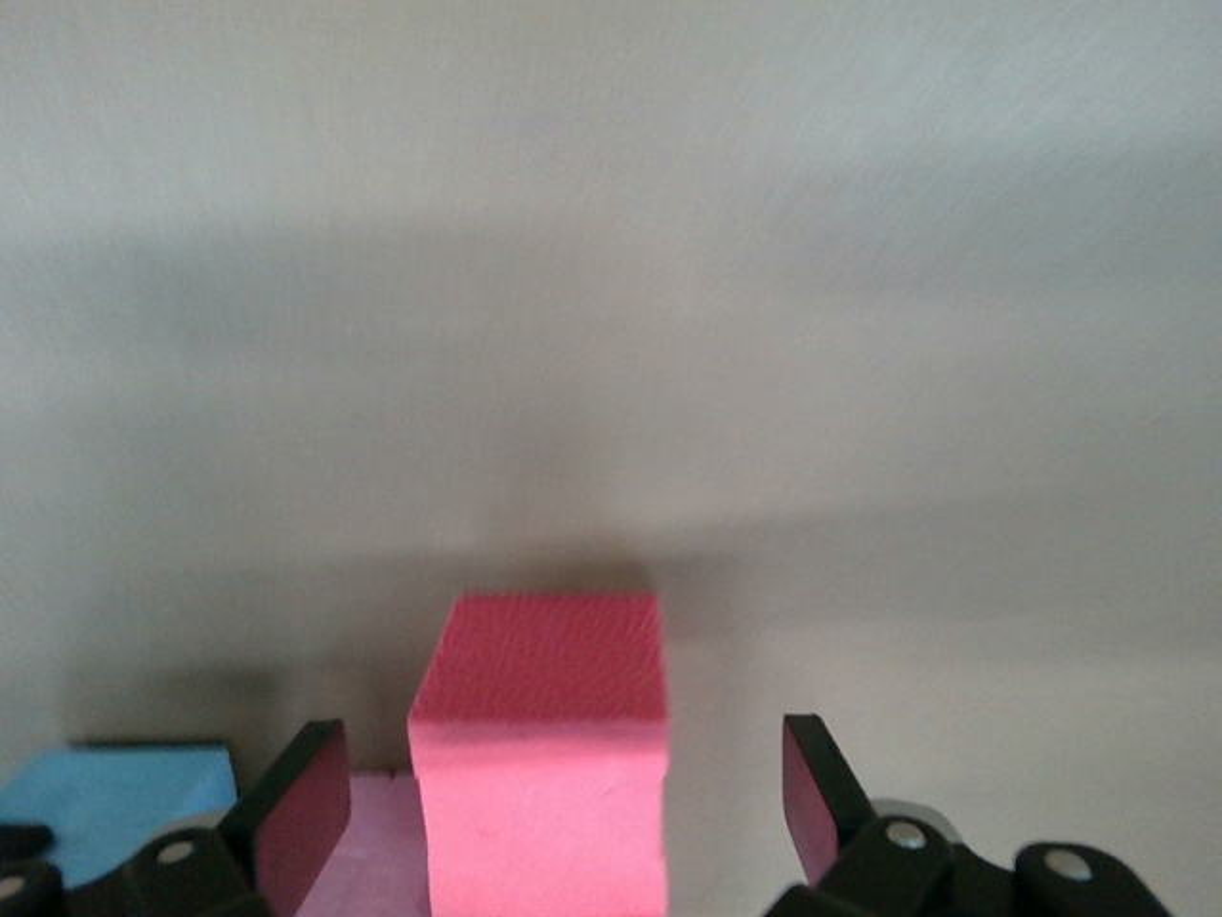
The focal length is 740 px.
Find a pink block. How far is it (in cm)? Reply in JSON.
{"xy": [541, 717], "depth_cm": 15.9}
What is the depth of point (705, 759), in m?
0.242
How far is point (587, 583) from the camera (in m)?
0.221
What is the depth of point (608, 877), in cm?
16.6
